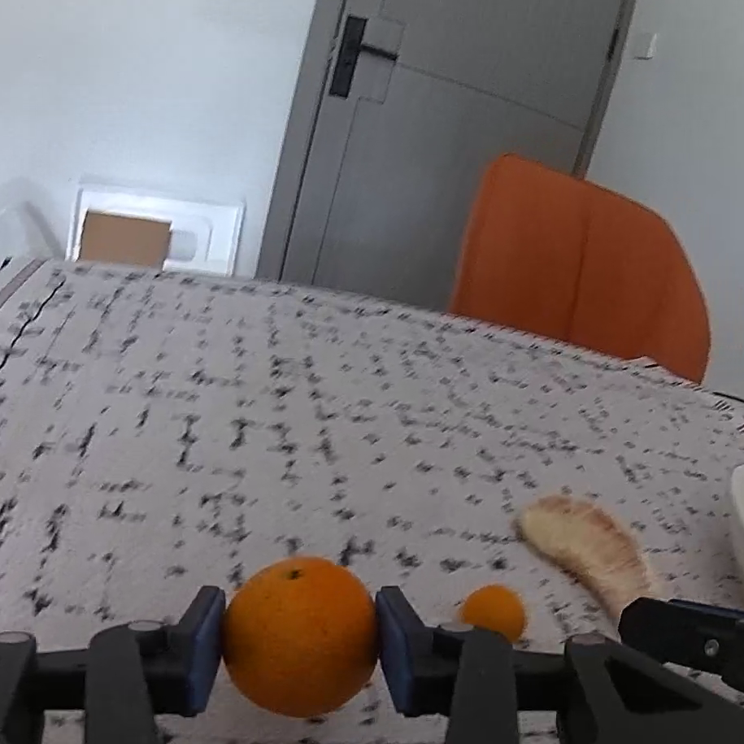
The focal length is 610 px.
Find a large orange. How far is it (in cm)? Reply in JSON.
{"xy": [302, 624], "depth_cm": 12.3}
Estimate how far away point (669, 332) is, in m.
0.780
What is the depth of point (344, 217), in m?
1.597
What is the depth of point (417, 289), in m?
1.746
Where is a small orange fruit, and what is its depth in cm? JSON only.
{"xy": [496, 606], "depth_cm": 20.7}
